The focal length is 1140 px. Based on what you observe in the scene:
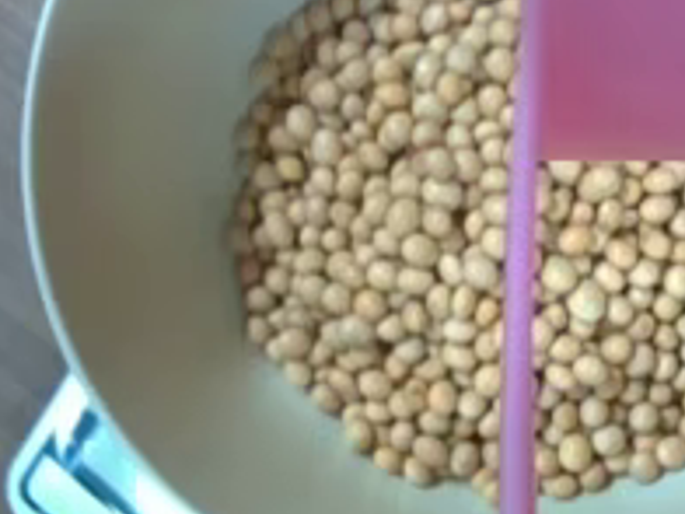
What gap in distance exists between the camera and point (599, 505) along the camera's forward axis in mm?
220

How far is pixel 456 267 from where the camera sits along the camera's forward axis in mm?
222

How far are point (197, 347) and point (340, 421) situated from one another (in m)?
0.034

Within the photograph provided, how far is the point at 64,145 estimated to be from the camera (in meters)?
0.216

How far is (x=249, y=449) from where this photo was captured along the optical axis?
0.218 m

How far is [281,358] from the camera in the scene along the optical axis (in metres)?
0.242

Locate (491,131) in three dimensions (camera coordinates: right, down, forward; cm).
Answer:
(3.0, -2.5, 22.7)

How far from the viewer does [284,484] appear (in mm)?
215

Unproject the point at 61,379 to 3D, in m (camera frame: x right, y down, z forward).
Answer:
(-0.074, 0.034, 0.319)

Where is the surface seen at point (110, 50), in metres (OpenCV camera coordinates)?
(-0.042, -0.038, 0.224)

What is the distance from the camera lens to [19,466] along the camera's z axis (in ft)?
0.990

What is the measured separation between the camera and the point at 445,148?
0.746ft

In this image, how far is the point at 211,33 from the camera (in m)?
0.244
